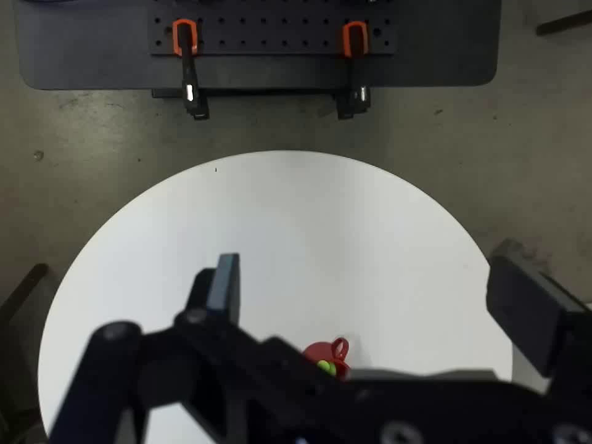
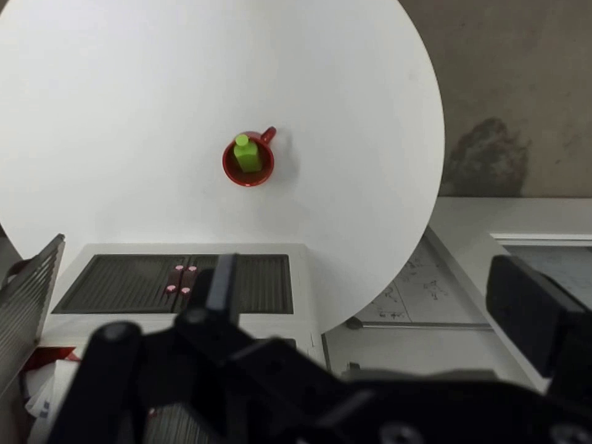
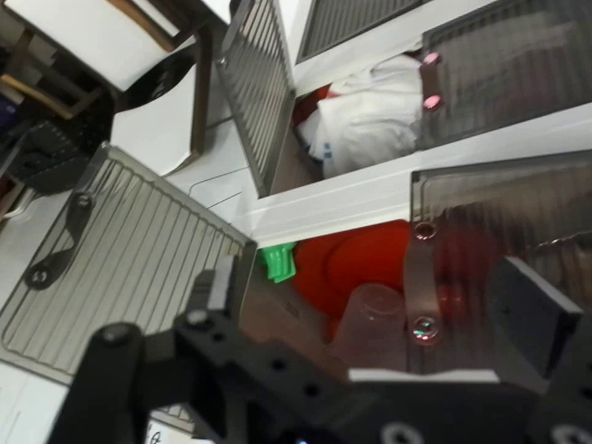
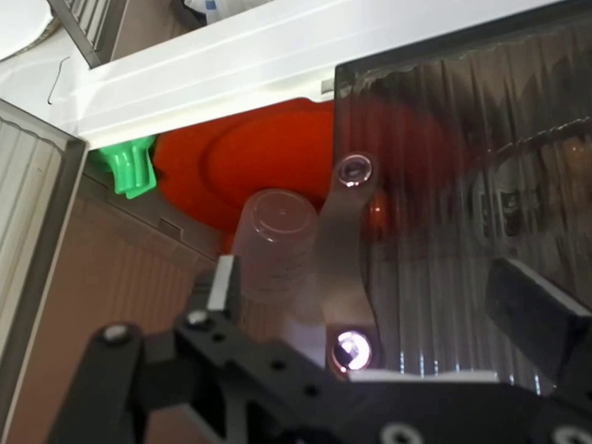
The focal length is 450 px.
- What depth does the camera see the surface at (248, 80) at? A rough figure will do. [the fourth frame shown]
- around 27 cm
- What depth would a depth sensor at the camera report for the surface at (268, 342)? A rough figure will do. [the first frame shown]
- around 10 cm
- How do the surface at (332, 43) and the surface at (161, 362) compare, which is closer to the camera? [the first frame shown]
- the surface at (161, 362)
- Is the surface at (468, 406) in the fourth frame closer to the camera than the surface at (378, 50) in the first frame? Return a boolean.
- true
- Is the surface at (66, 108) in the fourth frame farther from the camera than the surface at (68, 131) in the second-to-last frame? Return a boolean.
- false
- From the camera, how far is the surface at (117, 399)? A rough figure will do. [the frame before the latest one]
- around 9 cm
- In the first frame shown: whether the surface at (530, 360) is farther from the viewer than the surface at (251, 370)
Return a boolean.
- true
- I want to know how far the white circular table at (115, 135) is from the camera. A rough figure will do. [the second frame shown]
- around 86 cm
